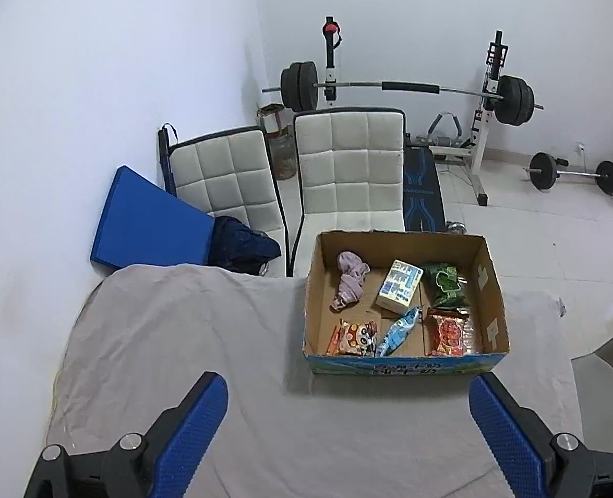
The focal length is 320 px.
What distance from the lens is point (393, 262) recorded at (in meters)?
0.653

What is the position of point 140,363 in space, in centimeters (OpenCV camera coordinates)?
(-35.5, 22.6, 57.8)

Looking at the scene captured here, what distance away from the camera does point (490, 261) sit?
51.4 centimetres

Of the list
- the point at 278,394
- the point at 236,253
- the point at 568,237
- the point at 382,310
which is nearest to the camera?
the point at 278,394

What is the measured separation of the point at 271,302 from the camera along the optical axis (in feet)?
2.140

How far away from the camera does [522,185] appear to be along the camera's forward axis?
191.8 centimetres

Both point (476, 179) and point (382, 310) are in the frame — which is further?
point (476, 179)

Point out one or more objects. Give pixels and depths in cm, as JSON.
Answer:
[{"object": "barbell rack", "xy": [407, 87], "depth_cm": 160.8}, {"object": "blue mat", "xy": [148, 232], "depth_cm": 88.4}]

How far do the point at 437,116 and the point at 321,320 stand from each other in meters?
1.862

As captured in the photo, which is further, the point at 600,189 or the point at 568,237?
the point at 600,189

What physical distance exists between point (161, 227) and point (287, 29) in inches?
60.77

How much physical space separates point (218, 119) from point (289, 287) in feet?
3.637

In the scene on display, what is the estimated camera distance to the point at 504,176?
2003 mm

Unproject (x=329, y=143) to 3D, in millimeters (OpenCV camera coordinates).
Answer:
(75, -374, 1091)

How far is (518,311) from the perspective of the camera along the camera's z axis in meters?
0.548

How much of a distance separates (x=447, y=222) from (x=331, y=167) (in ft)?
2.772

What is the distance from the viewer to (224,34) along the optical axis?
51.50 inches

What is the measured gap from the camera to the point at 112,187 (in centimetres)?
78.1
